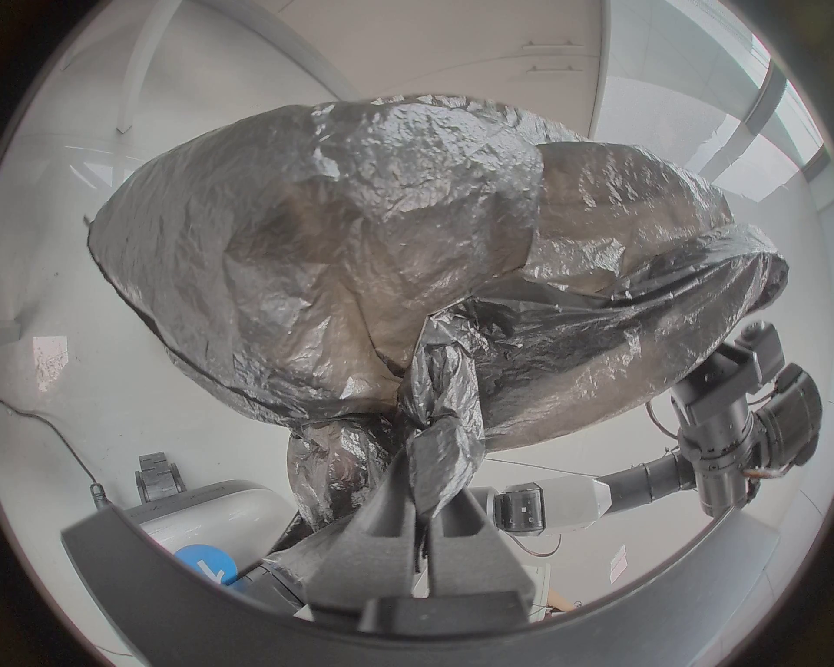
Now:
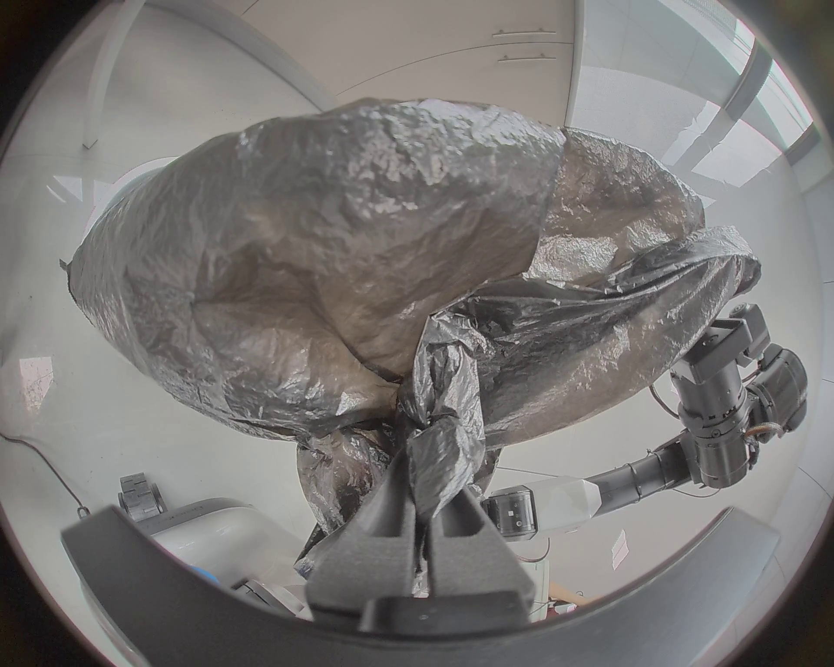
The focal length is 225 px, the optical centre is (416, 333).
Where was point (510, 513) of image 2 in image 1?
[522, 510]
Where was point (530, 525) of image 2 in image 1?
[540, 522]
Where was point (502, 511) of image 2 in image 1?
[515, 507]
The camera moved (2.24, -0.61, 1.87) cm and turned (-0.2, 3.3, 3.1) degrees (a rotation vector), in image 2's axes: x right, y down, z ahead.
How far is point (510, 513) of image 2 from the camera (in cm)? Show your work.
In image 1: (522, 510)
Lens distortion: too large to triangulate
Estimated depth ≈ 25.3 cm
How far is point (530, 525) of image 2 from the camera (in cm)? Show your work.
In image 1: (540, 522)
Lens distortion: too large to triangulate
Estimated depth ≈ 22.8 cm
